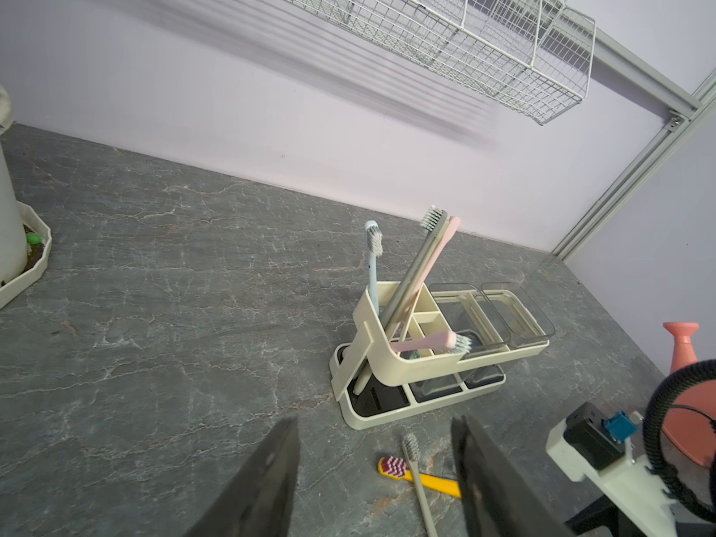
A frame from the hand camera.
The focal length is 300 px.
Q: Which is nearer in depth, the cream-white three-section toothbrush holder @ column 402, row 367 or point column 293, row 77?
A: the cream-white three-section toothbrush holder @ column 402, row 367
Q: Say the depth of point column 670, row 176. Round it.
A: 65 cm
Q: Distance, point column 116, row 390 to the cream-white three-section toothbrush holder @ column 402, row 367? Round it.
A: 23 cm
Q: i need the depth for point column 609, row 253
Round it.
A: 73 cm
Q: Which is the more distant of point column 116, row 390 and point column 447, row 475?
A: point column 447, row 475
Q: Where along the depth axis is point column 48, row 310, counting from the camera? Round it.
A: 28 cm
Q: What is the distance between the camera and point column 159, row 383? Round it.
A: 27 cm
